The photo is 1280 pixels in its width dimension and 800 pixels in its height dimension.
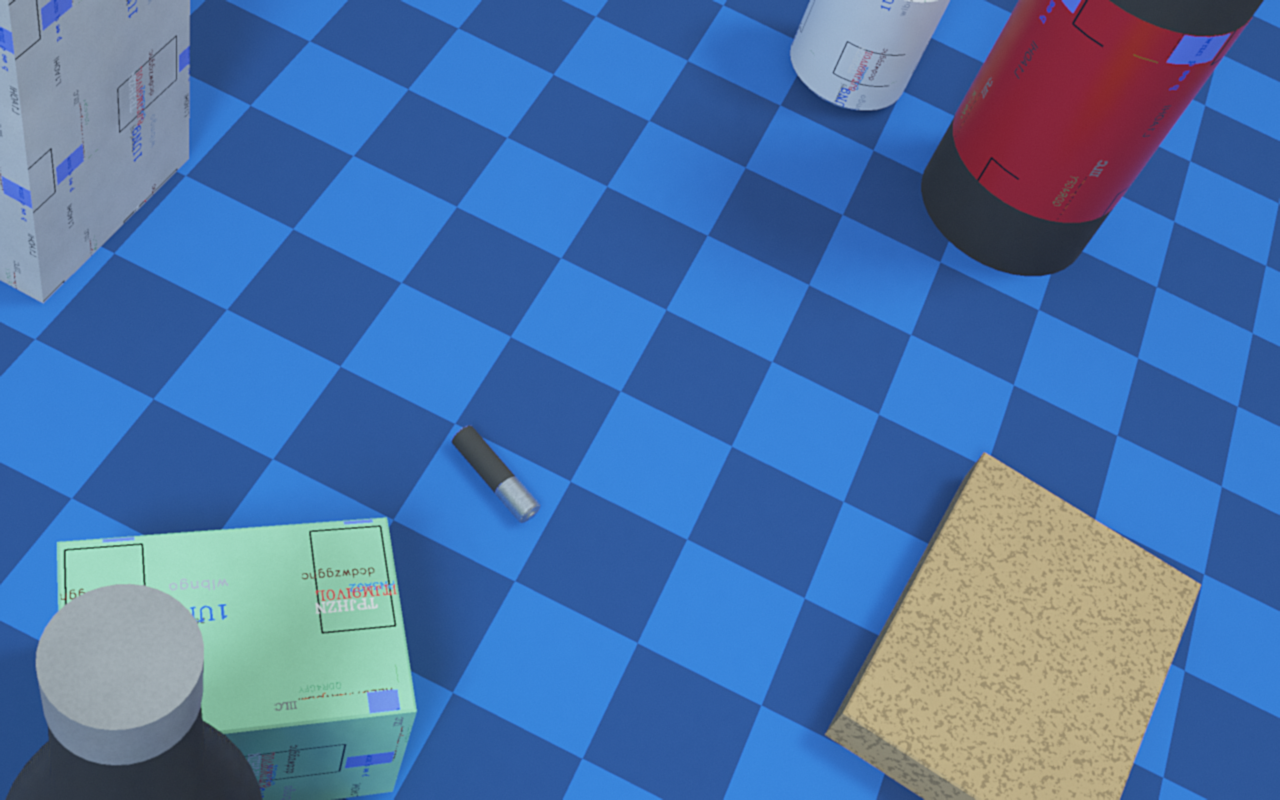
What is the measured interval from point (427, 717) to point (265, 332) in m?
0.18

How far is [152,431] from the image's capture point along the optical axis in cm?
58.0

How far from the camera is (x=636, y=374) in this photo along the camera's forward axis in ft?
2.13

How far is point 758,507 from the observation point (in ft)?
2.06

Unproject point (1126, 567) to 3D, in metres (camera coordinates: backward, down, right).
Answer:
(-0.627, 0.069, 0.199)

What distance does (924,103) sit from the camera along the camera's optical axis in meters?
0.80

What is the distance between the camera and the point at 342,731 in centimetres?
46.9

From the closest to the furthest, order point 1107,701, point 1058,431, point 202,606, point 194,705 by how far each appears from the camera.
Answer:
point 194,705 → point 202,606 → point 1107,701 → point 1058,431

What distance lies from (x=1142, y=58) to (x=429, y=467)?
1.099ft

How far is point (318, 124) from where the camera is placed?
68.9 cm

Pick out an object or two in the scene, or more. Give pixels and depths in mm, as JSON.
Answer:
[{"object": "battery", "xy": [496, 474], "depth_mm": 594}]

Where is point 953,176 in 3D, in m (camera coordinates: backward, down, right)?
(-0.727, -0.106, 0.149)

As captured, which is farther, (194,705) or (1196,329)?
(1196,329)

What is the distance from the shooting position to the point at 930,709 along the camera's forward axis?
567 millimetres

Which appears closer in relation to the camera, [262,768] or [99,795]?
[99,795]

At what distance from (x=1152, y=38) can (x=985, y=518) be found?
206 millimetres

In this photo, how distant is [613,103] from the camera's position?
2.435ft

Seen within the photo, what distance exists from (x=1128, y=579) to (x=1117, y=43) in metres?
0.22
